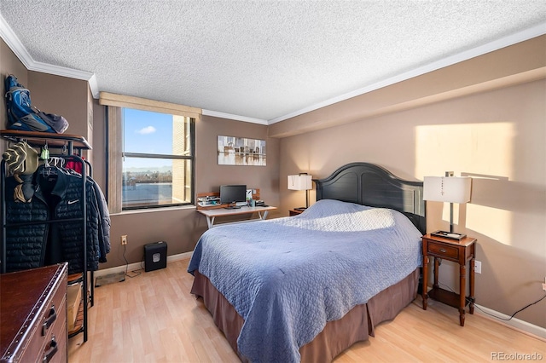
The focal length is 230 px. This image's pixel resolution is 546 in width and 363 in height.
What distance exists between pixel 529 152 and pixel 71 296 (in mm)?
4124

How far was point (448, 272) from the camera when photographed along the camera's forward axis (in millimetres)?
2490

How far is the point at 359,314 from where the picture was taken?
6.02 feet

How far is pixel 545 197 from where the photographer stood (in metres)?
1.93

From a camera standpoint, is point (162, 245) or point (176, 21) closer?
point (176, 21)

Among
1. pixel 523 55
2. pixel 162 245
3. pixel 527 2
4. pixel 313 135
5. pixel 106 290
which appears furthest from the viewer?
pixel 313 135

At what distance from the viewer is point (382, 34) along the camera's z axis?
1837 millimetres

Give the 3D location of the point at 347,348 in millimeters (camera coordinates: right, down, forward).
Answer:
(582, 1307, 1797)

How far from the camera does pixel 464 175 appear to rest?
2.38 m

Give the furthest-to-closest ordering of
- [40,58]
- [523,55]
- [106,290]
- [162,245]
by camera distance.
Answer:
[162,245], [106,290], [40,58], [523,55]

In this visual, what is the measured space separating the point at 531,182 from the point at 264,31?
2593 millimetres

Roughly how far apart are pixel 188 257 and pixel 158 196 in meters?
1.12

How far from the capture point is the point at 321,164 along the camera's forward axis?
3994 mm

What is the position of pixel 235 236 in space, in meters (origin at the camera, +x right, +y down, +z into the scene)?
(-0.38, 0.55, 2.29)

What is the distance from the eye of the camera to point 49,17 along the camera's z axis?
1631 mm

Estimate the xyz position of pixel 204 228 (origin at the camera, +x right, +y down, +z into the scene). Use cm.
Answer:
(-118, 81, 395)

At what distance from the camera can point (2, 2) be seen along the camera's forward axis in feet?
4.84

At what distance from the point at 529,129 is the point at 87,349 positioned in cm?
408

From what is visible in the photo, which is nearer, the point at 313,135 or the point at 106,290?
the point at 106,290

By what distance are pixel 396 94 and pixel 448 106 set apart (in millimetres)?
539

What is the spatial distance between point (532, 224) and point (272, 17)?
275cm

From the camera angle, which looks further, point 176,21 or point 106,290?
point 106,290

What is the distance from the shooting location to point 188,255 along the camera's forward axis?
380 cm
